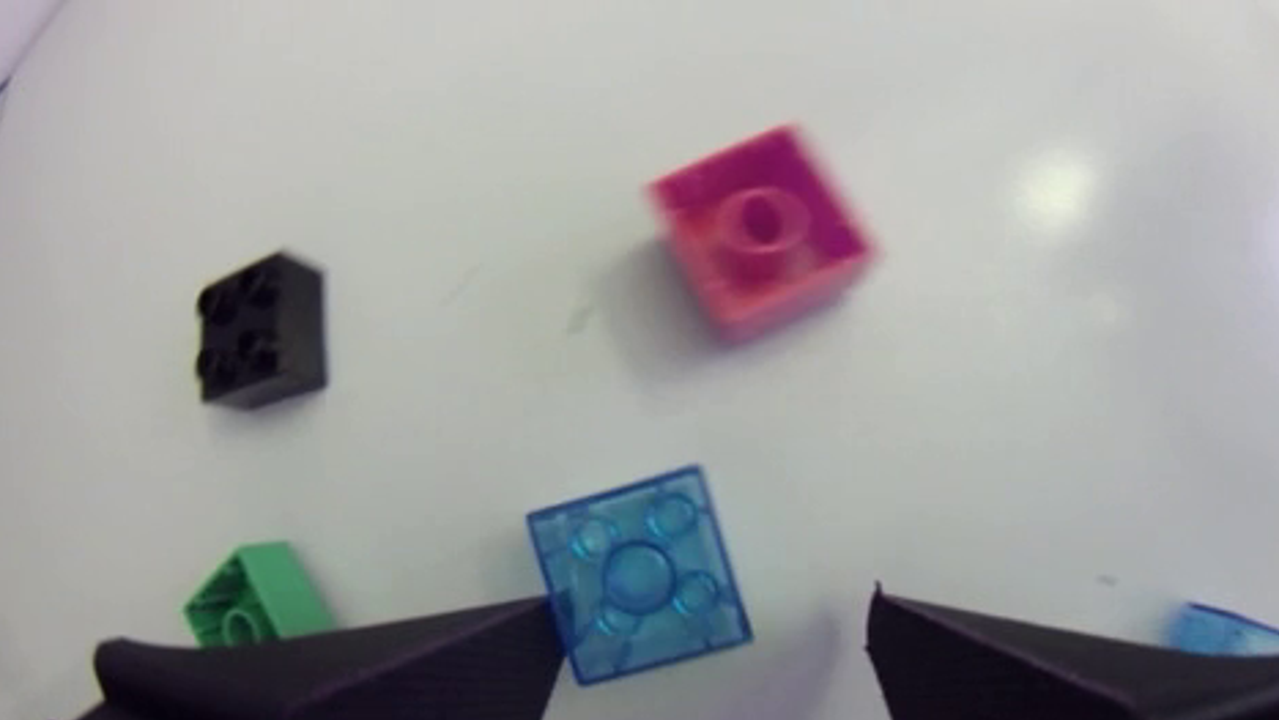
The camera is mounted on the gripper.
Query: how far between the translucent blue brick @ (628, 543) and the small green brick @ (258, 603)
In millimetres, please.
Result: 93
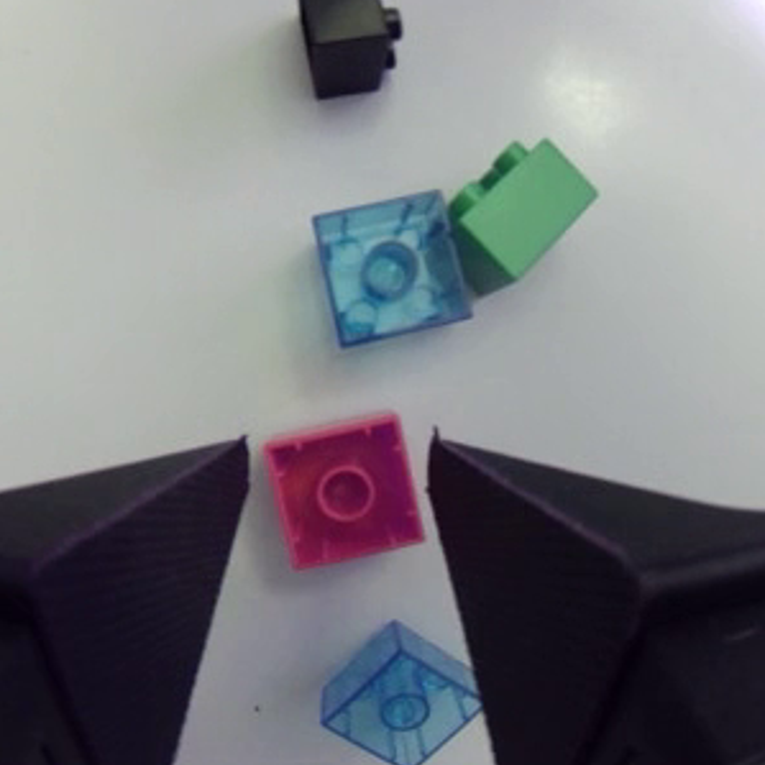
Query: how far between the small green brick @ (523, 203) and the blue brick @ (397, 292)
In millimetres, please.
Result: 36
